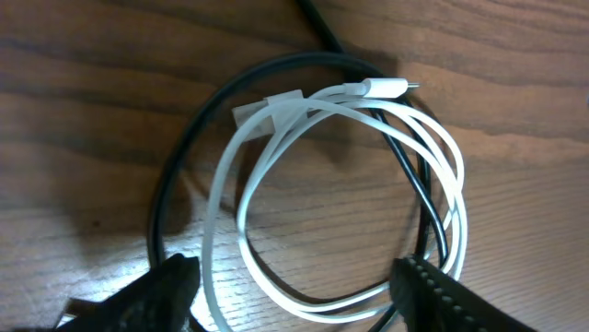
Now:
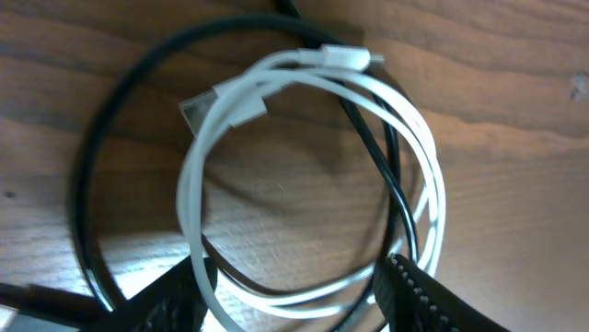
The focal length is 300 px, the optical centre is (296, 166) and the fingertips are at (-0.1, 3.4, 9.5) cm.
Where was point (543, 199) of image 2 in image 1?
[561, 202]
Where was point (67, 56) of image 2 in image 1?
[141, 99]
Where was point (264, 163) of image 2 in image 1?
[309, 183]
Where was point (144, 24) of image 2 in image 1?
[208, 66]
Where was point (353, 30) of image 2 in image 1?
[389, 59]
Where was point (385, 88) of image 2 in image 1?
[418, 115]
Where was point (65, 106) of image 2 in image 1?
[141, 143]
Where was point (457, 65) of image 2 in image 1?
[482, 83]
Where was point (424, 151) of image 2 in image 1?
[451, 167]
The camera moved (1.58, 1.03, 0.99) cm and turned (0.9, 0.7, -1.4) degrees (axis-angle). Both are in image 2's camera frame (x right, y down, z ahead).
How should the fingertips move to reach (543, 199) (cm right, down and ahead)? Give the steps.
In image 1: (561, 202)
Lens distortion: small
Corrected for the turn = (561, 202) rotated by (-0.9, -0.7, 1.4) degrees = (554, 213)
Shift in y = 213 − 199 = 14 px
Pixels from centre = 213 − 166 = 47 px
Depth = (focal length × move down − pixels from centre × move ahead) / shift = (300 × 1.03 − 47 × 0.99) / 14 = (309 − 46.53) / 14 = 262.47 / 14 = 18.7 cm
Right of the camera ≈ 15.6 cm
Down from the camera ≈ 2.1 cm
Offset = (right, down, depth) − fingertips = (15.6, 2.1, 18.7) − (-0.1, 3.4, 9.5) = (15.7, -1.3, 9.2) cm
Would closing now pinch that exact spot? no
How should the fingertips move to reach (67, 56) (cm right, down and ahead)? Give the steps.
In image 1: (141, 99)
Lens distortion: small
Corrected for the turn = (141, 99) rotated by (-0.9, -0.7, 1.4) degrees = (139, 100)
Shift in x = 139 − 67 = 72 px
Pixels from centre = 139 − 296 = -157 px
Depth = (focal length × move right − pixels from centre × move ahead) / shift = (300 × 1.58 − (-157) × 0.99) / 72 = (474 − (-155.43)) / 72 = 629.43 / 72 = 8.7 cm
Right of the camera = (x − centre x) × depth / focal length = (67 − 296) × 8.7 / 300 = -6.6 cm
Down from the camera = (y − centre y) × depth / focal length = (56 − 166) × 8.7 / 300 = -3.2 cm
Offset = (right, down, depth) − fingertips = (-6.6, -3.2, 8.7) − (-0.1, 3.4, 9.5) = (-6.5, -6.6, -0.8) cm
Would closing now pinch that exact spot? no
